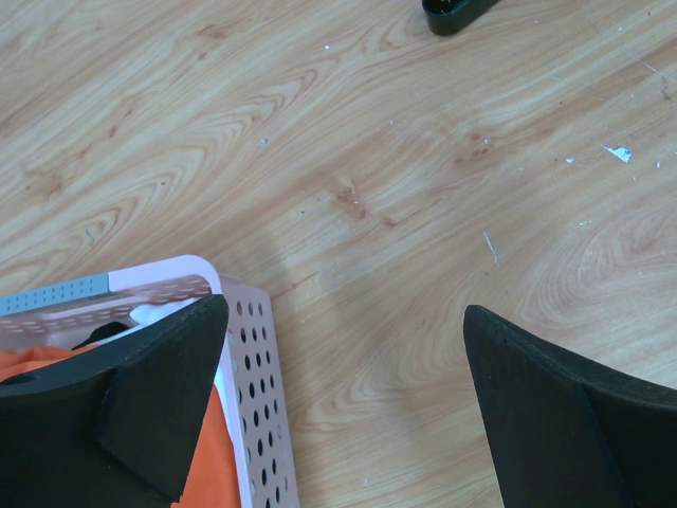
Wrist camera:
| fingertip-to-pink perforated basket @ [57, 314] lateral offset | left 17.7 cm |
| the pink perforated basket forward distance from tips along the tool axis | 4.9 cm |
